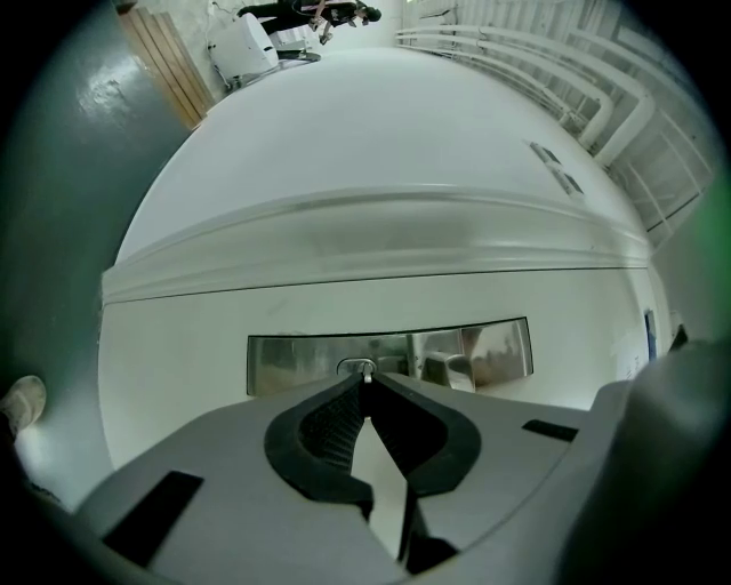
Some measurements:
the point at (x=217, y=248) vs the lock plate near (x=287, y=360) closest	The lock plate near (x=287, y=360)
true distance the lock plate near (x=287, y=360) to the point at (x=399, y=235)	0.181 m
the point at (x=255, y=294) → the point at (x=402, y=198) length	0.210 m
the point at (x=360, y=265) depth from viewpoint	0.187 m
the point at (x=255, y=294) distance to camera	0.190 m
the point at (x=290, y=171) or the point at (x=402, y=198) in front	The point at (x=402, y=198)
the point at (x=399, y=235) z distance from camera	0.187 m
